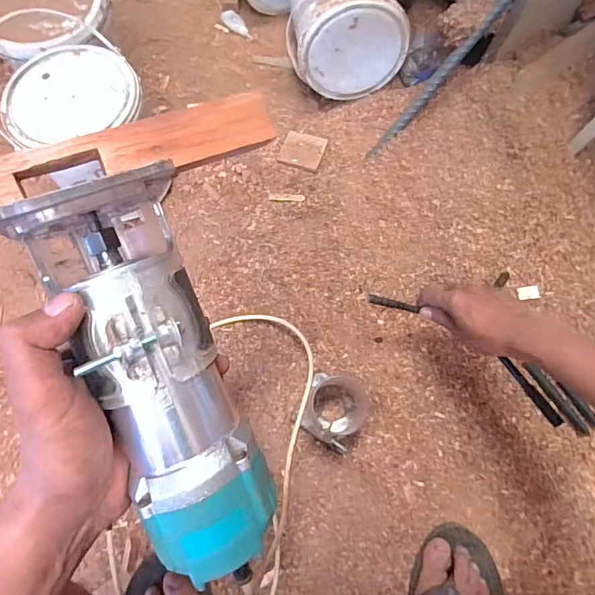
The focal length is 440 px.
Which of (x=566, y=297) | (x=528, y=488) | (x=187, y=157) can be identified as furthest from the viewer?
(x=566, y=297)

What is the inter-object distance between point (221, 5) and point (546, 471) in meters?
1.04

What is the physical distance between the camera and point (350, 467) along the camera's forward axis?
2.085 feet

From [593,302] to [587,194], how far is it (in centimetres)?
17.6

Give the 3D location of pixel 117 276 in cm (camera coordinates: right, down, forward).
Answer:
(-9.1, -1.1, 22.1)

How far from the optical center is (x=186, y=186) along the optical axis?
76.7cm

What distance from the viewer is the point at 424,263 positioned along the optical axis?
716mm

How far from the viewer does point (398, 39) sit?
70.2cm

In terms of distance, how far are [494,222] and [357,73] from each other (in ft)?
1.14

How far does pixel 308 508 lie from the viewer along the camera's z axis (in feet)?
2.05

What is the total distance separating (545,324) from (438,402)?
0.25 m

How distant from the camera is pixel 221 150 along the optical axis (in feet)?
0.84

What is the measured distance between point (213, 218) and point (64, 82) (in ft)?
0.95

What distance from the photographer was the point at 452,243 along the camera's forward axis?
71.9 cm

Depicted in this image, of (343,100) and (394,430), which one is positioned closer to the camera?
(394,430)

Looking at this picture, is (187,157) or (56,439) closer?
(56,439)

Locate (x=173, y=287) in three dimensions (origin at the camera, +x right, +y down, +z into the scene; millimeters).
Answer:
(-65, -6, 229)

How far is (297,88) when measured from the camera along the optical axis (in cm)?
84.9

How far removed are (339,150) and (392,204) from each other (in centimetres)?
14.4

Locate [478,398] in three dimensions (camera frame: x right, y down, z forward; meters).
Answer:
(0.264, 0.146, 0.666)

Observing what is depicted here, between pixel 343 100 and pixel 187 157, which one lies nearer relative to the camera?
pixel 187 157

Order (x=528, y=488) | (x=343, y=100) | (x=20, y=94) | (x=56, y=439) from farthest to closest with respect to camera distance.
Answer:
(x=343, y=100)
(x=528, y=488)
(x=20, y=94)
(x=56, y=439)

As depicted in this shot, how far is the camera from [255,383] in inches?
26.27
